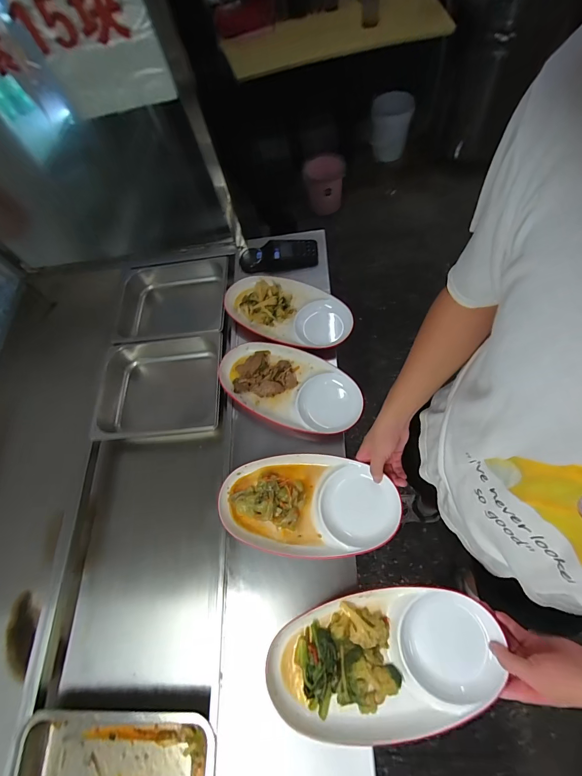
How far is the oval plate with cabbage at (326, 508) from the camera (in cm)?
62.8
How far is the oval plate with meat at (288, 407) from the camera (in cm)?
76.1
